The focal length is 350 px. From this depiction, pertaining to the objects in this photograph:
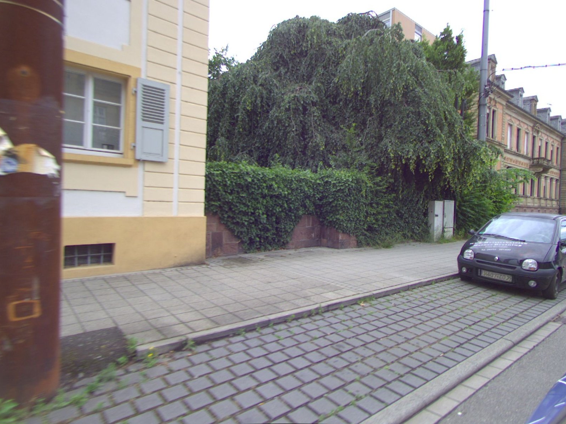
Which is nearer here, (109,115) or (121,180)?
(121,180)

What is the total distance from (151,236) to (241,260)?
195cm

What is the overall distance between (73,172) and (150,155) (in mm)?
1204

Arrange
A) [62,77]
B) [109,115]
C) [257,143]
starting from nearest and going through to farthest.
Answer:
1. [62,77]
2. [109,115]
3. [257,143]

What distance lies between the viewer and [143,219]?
613 centimetres

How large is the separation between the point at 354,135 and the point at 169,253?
7501 mm

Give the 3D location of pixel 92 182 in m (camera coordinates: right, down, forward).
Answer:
(-3.03, -0.46, 5.65)

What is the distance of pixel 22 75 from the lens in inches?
90.9

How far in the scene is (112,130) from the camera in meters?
6.44

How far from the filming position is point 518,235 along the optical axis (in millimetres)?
7668

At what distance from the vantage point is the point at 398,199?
11.1 meters

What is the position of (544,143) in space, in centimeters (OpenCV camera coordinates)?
(3113, -784, 4137)

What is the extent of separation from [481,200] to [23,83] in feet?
51.5

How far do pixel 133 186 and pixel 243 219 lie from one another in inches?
106

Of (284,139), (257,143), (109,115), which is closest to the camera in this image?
(109,115)

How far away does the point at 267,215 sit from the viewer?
28.8 ft

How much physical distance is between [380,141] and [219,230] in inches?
229

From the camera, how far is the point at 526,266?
5967 millimetres

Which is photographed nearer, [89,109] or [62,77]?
[62,77]

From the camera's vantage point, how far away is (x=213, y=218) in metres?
7.74

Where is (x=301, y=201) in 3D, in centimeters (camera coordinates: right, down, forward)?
(50, -27, 925)

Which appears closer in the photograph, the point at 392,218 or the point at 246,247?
the point at 246,247

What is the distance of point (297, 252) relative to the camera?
8666mm
